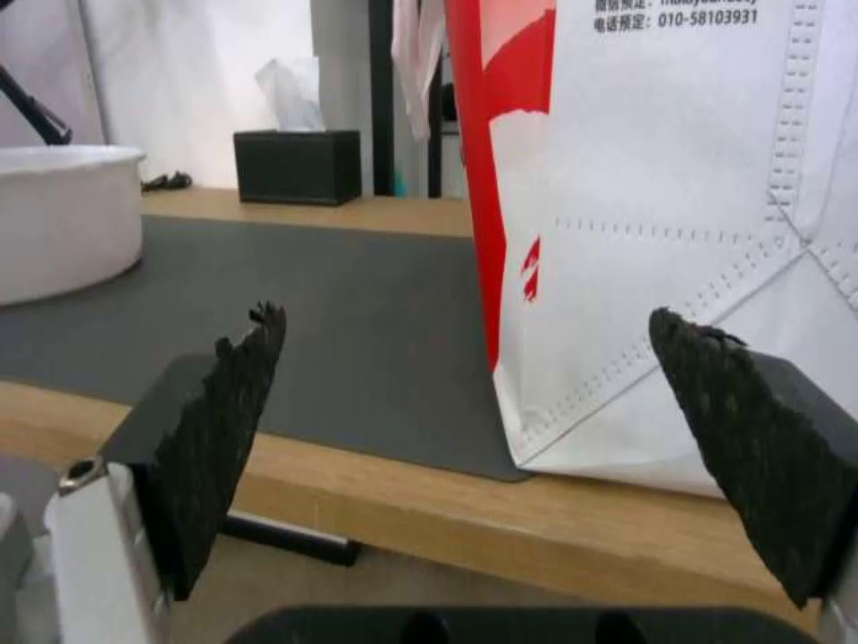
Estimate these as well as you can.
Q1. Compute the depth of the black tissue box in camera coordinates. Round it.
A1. roughly 79 cm

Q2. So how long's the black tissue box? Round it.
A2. roughly 23 cm

